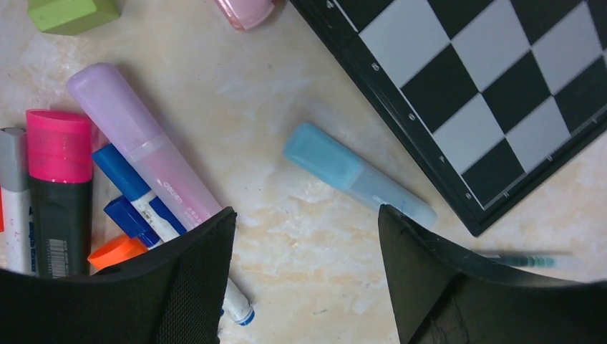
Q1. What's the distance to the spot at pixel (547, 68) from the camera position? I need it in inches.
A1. 7.0

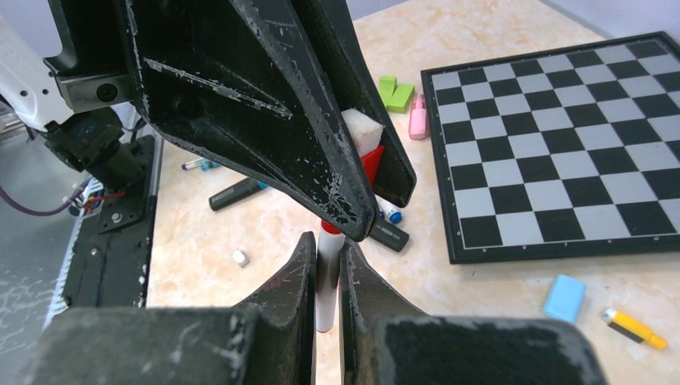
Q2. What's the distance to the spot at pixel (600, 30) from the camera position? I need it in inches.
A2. 20.3

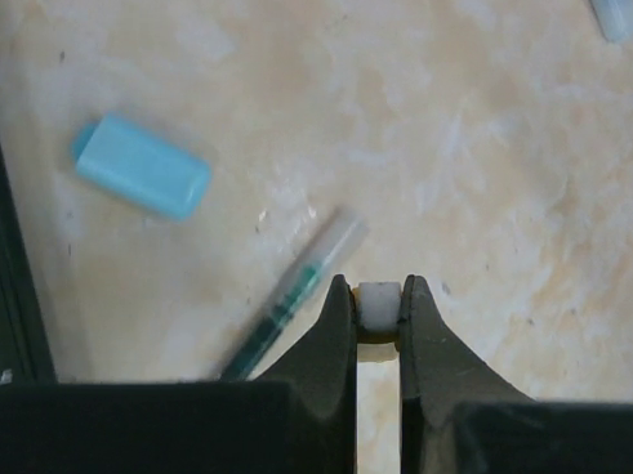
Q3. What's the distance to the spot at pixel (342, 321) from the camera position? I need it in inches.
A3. 4.3

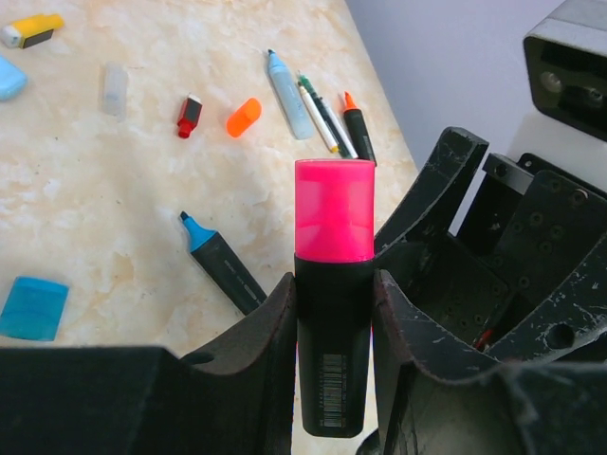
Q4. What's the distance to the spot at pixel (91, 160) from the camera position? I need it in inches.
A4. 11.4

